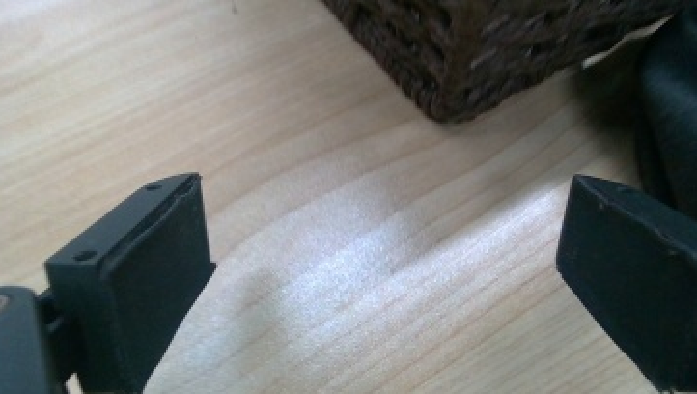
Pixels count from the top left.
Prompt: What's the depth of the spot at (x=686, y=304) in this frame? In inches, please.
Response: 2.4 in

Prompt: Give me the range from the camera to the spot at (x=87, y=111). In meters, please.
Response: 0.157 m

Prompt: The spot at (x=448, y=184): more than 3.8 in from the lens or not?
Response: yes

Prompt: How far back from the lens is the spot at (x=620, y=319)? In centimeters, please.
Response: 7.6 cm

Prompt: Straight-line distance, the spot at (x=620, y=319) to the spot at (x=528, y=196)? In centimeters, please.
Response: 6.3 cm

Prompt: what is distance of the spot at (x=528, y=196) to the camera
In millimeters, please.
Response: 134 mm

